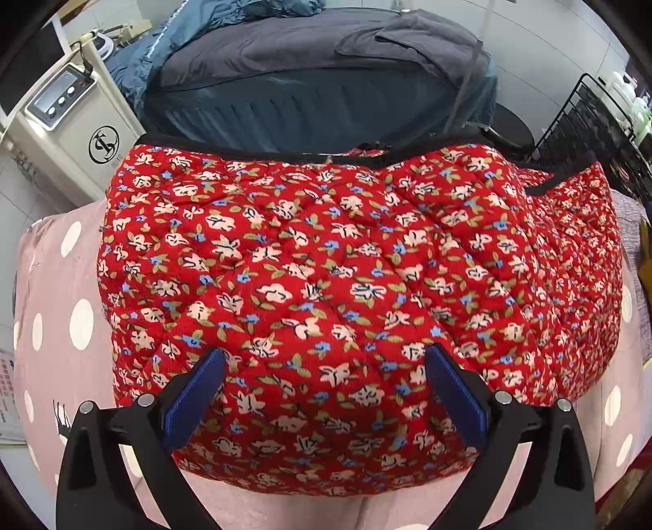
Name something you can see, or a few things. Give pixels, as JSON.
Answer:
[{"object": "red quilted garment", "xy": [351, 294]}, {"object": "black wire rack", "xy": [598, 127]}, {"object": "pink polka-dot bedspread", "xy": [53, 325]}, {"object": "display", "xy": [57, 92]}]

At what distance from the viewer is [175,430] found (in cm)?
6.1

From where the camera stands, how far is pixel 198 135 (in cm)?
82.3

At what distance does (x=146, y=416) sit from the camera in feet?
0.179
